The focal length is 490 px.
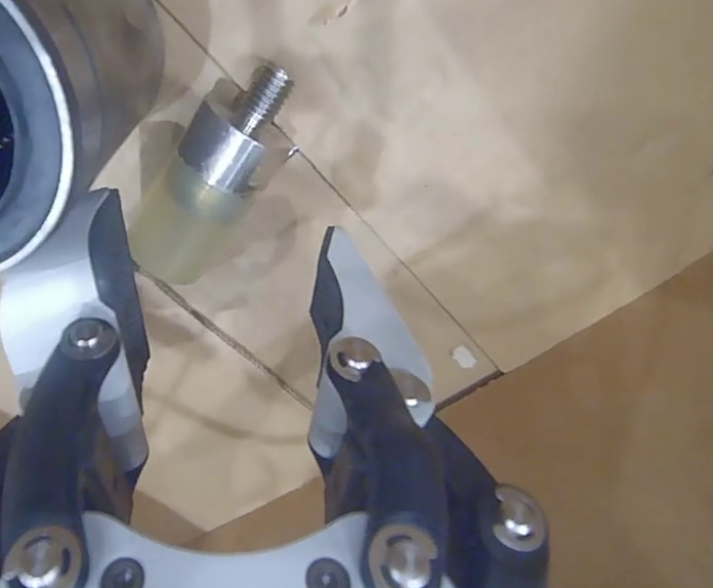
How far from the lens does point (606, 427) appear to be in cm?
22.1

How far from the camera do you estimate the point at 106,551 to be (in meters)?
0.064

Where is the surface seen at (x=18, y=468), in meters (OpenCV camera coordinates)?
(-0.050, 0.027, 0.067)

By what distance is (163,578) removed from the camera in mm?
64

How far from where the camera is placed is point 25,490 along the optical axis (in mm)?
65

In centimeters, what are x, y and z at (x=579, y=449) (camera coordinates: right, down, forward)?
(8.6, 6.0, 22.1)

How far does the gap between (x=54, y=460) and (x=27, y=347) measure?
0.088ft

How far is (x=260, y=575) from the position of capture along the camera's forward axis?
6.7 centimetres

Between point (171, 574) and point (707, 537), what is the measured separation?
0.186 meters

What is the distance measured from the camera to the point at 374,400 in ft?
0.292

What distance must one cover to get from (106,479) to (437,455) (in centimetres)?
5.5

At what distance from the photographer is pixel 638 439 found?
21.2 centimetres

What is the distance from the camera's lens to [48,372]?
0.077 metres

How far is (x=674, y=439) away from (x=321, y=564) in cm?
18.1

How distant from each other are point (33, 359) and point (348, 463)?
0.199 ft

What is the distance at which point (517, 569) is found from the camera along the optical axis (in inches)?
3.13

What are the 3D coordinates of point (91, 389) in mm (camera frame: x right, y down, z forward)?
(-45, 17, 79)
